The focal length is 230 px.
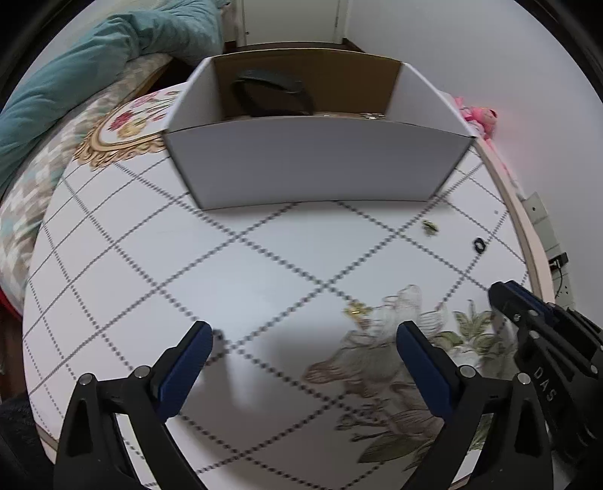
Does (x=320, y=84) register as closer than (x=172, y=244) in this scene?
No

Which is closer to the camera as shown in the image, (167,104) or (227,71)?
(227,71)

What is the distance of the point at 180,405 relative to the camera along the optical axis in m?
0.068

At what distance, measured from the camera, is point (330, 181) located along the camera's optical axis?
0.449 ft

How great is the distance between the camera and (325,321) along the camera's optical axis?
126mm

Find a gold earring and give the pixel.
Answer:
(356, 310)

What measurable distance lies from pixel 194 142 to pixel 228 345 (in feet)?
0.356

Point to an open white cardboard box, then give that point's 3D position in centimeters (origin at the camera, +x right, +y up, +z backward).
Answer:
(313,162), at (0.5, 5.2, -12.1)

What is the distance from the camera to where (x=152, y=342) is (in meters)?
0.113

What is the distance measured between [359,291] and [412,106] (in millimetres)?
163

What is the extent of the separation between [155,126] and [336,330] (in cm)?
27.4

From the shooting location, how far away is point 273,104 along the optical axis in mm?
184

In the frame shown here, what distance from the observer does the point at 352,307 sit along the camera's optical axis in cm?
13.0

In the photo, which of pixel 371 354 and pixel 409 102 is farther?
pixel 409 102

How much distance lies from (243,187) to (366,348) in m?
0.119

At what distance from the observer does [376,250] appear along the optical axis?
0.473 ft

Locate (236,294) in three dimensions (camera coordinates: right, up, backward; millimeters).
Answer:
(-39, -22, -129)

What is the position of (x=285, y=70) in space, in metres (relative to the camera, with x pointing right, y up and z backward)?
(-0.016, 0.161, -0.153)

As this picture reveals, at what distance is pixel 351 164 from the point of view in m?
0.124
